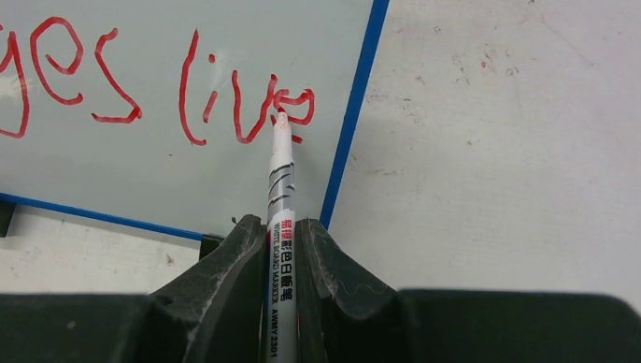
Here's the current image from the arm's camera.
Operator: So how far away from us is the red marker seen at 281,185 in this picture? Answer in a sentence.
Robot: The distance from the camera to the red marker seen at 281,185 comes out to 0.148m.
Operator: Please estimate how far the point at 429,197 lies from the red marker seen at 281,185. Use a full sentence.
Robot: In the real scene, the point at 429,197 and the red marker seen at 281,185 are separated by 0.171m, point to point.
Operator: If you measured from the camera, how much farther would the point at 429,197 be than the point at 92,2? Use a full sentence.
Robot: The additional distance from the camera to the point at 429,197, beyond the point at 92,2, is 0.130m.
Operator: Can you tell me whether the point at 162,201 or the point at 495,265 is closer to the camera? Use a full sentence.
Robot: When the point at 162,201 and the point at 495,265 are compared by distance to the camera, the closer is the point at 162,201.
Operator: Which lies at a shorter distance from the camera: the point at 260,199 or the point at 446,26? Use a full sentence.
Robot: Of the two, the point at 260,199 and the point at 446,26, the one nearest the camera is the point at 260,199.
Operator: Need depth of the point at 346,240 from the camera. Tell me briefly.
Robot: The point at 346,240 is at a depth of 0.279m.
